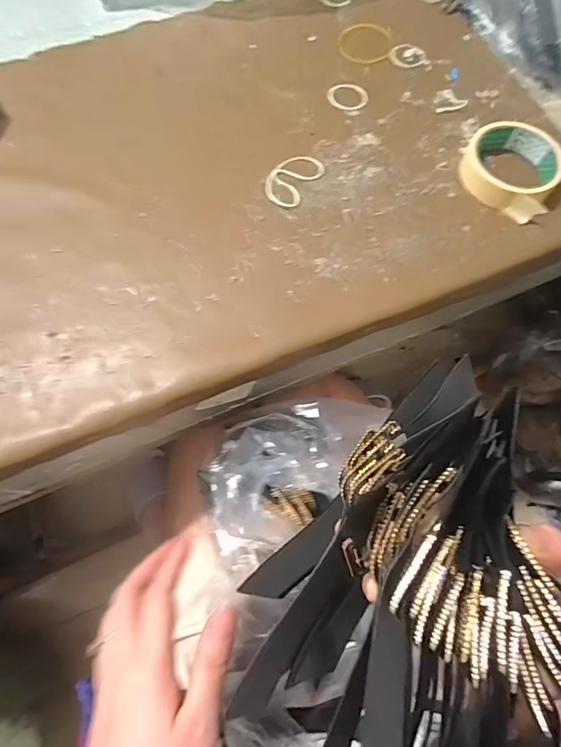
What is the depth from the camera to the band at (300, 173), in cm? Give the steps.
Opposite edges: (311, 156), (273, 204)
Real size across the line of sight ≈ 6.1 cm
Size in the image = √((311 − 273)² + (204 − 156)²) = 61 px
Focal length ≈ 420 px
Distance from the camera = focal length × real size ÷ size in the image = 420 × 6.1 ÷ 61 = 42.0 cm
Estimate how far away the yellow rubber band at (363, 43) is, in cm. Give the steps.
Opposite edges: (337, 44), (392, 44)
Real size across the line of sight ≈ 6.7 cm
Size in the image = 392 − 337 = 55 px
Distance from the camera = focal length × real size ÷ size in the image = 420 × 6.7 ÷ 55 = 51.2 cm
